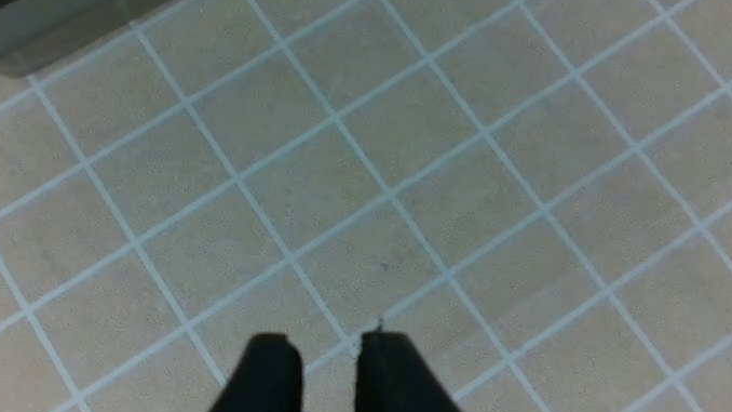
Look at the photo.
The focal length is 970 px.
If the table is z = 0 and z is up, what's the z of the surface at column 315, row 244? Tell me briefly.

It's 0 mm up.

